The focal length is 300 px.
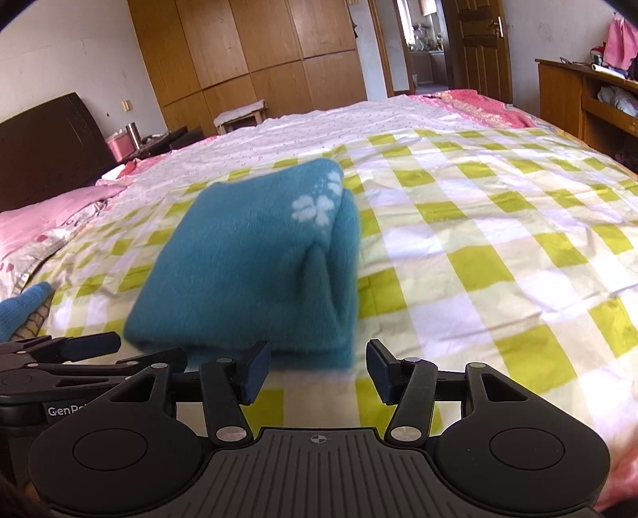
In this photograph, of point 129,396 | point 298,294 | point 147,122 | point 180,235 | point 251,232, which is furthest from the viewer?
point 147,122

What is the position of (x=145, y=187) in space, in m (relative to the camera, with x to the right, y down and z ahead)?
(-0.603, -0.307, 0.875)

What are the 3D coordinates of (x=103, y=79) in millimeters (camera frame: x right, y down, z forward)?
(-1457, -1332, 1269)

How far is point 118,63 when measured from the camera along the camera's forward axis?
4.517ft

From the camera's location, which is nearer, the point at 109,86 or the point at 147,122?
the point at 109,86

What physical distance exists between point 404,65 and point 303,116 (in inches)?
123.37

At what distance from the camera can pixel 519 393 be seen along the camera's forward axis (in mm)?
65

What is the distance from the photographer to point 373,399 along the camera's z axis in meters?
0.198

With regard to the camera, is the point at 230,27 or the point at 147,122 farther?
the point at 147,122

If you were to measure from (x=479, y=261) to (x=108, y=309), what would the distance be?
0.470m

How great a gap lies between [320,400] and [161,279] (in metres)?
0.181

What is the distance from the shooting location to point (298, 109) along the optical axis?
6.746ft

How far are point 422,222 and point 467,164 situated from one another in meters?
0.209

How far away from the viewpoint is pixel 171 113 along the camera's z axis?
201.4 cm

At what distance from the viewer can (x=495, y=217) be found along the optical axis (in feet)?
1.017

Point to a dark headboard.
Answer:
(44, 148)

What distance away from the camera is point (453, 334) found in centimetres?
21.2

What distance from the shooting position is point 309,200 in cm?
27.6
